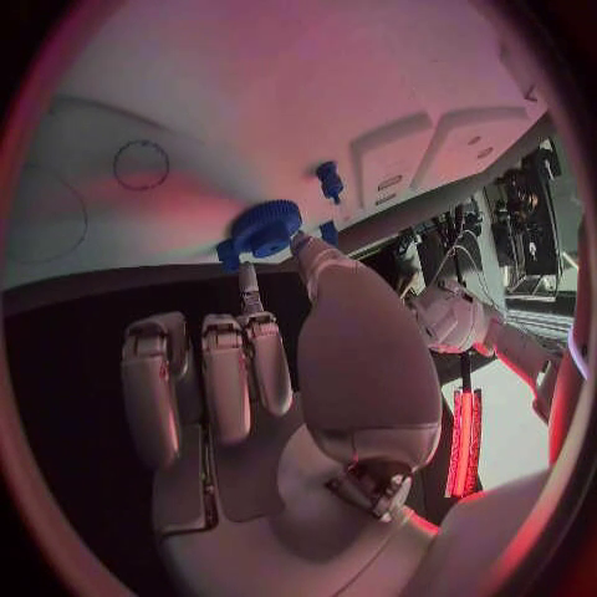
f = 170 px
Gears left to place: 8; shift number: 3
Between the spot at pixel (x=337, y=154) and the gear located at (x=263, y=226), how much farther out is the latter? (in cm) Return JSON.
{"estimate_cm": 3.4}
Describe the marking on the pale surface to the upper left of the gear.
There is a thin, dark circular outline on the pale surface.
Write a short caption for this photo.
Robot hand reaching for a blue gear
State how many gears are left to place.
There are 8 gears left to place.
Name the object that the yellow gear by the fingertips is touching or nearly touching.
The gear is blue, not yellow; it's by the robot's fingertips.
